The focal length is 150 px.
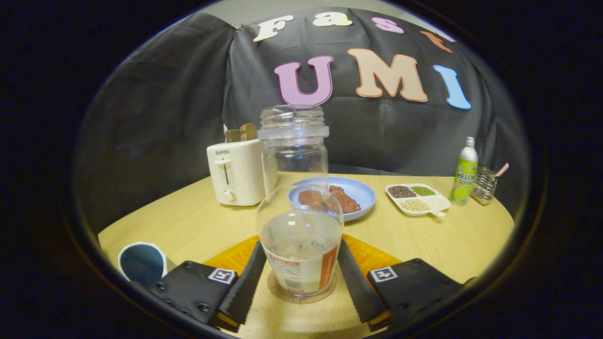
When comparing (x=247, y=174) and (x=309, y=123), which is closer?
(x=309, y=123)

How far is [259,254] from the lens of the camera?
0.105 m

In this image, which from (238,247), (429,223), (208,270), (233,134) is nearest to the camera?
(208,270)

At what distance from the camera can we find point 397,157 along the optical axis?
1.971 ft

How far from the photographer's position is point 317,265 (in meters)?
0.089

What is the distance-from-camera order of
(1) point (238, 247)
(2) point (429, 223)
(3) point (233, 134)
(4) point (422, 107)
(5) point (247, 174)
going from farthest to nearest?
(4) point (422, 107)
(3) point (233, 134)
(5) point (247, 174)
(2) point (429, 223)
(1) point (238, 247)

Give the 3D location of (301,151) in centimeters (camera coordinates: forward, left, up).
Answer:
(7.9, 0.2, 1.4)

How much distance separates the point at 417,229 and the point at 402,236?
1.70 inches

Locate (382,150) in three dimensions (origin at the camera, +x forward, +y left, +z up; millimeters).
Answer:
(618, -340, 124)

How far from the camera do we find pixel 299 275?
0.301ft

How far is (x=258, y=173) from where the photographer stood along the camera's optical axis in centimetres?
35.4

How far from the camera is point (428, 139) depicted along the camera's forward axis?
0.512 meters

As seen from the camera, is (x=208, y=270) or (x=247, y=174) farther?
(x=247, y=174)

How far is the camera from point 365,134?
620 mm

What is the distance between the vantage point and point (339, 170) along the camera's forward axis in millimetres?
722

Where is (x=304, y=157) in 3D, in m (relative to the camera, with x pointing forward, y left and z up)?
(0.080, 0.001, 0.011)

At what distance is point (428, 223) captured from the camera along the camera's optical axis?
21.9 centimetres

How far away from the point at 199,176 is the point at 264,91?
62.7cm

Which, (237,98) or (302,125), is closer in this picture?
(302,125)

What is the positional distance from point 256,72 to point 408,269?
1.030m

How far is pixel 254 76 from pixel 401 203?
971 mm

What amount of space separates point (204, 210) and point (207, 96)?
2.499 ft

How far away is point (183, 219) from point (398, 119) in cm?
84.7
